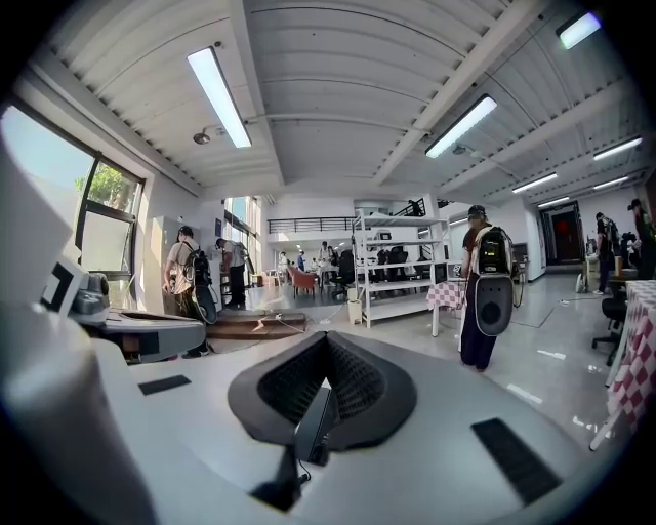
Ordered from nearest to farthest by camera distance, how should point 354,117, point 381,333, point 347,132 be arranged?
1. point 354,117
2. point 347,132
3. point 381,333

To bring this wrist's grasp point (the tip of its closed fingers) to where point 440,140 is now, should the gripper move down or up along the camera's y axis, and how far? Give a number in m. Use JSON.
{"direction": "up", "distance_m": 1.494}

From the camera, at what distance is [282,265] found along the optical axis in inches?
259.24

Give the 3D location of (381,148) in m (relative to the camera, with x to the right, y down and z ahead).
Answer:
(0.856, -1.751, 2.044)

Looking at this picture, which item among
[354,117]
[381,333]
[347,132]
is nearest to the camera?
[354,117]

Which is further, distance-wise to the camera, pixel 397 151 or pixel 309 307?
pixel 309 307

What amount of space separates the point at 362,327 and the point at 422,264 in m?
1.549

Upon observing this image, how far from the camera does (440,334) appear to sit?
69.07 inches

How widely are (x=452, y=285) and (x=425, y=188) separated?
2.738 metres

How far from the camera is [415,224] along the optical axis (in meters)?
2.852

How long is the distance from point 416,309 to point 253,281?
5894 millimetres

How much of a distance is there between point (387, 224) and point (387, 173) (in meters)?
0.937

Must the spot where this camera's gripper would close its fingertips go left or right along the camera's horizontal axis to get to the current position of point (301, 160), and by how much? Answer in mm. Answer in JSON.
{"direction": "left", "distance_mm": 412}

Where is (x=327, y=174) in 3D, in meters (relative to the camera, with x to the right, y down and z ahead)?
(0.008, -1.652, 2.784)

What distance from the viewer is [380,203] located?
24.527ft

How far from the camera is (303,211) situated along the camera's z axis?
643.9 centimetres

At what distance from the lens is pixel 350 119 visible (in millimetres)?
1476

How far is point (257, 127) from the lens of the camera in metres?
1.488

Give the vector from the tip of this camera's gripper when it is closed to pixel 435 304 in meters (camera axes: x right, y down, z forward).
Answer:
(1.375, 0.505, 1.587)

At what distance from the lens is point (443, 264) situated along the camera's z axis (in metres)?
1.620

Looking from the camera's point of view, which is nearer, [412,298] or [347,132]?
[347,132]

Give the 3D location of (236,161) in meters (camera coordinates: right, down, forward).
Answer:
(-1.476, -1.604, 2.061)

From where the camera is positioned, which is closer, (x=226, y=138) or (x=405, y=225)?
(x=226, y=138)

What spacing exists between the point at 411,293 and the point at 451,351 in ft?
7.433

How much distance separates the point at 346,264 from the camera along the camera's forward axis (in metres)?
3.650

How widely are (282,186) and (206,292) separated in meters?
2.260

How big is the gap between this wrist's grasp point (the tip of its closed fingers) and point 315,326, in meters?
2.667
